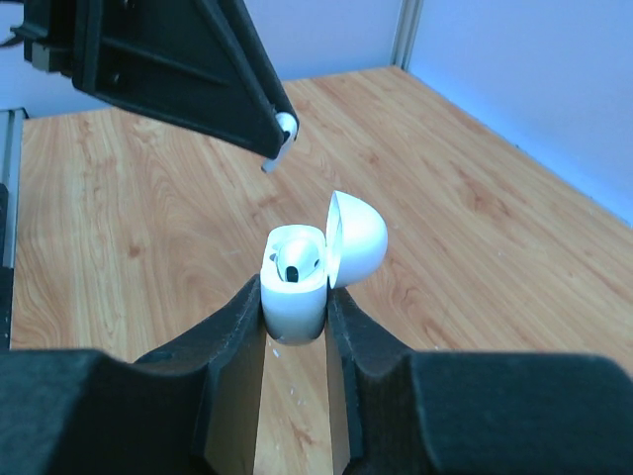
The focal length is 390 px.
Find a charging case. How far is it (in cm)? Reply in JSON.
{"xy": [352, 246], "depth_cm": 10.9}
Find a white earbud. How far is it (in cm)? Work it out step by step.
Pixel: (298, 259)
Edge pixels: (275, 263), (319, 256)
Size in the image = √((319 - 275)² + (263 - 256)²) = 45 px
Actual size ≈ 1.4 cm
Depth = focal length · actual size / size in the image = 390 · 1.4 / 45 = 12.1 cm
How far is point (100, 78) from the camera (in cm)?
15.0
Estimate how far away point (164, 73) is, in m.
0.158
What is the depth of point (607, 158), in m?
0.540
